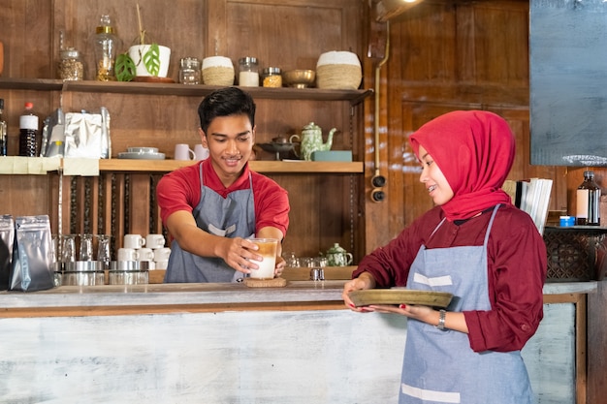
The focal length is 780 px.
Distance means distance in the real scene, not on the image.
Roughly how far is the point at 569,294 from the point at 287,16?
10.4 ft

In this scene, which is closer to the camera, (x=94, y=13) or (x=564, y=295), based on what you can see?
(x=564, y=295)

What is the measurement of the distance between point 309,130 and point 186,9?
1130 mm

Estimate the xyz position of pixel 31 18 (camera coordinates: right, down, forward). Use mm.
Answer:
(-1698, -1144, 4855)

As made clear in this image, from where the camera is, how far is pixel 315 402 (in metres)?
2.40

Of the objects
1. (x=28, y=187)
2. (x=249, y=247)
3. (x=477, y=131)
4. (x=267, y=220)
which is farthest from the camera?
(x=28, y=187)

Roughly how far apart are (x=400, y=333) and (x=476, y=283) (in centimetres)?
57

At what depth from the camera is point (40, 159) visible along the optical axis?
15.0 ft

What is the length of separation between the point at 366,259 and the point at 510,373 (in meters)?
0.57

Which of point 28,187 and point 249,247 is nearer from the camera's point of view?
point 249,247

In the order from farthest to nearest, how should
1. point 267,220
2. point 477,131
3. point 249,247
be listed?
point 267,220
point 249,247
point 477,131

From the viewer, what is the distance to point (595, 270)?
2729 millimetres

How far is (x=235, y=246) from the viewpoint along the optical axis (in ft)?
7.92

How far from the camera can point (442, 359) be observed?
202 centimetres

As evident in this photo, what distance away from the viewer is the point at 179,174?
10.1ft

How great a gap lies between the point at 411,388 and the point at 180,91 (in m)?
3.22

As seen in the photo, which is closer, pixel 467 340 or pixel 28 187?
pixel 467 340

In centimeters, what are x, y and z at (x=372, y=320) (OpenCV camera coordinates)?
(22, 37, 246)

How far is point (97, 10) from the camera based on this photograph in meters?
4.93

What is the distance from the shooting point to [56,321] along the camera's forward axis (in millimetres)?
2225

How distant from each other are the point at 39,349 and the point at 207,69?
2898mm

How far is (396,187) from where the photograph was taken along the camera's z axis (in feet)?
17.3

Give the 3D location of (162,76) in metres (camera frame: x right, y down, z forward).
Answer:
(-0.86, -0.77, 4.76)
